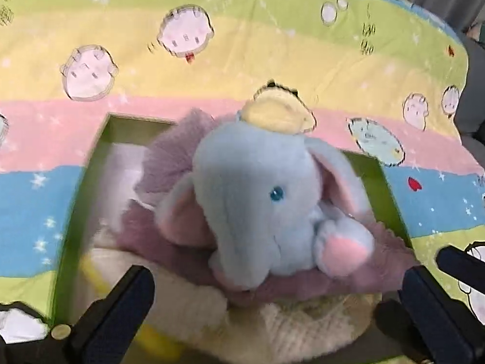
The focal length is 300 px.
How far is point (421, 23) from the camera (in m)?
0.481
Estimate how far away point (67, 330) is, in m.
0.061
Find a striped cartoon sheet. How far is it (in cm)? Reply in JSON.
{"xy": [63, 33], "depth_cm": 26.8}
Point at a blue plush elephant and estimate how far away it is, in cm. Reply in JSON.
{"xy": [279, 204], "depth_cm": 13.3}
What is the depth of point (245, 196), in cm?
12.6
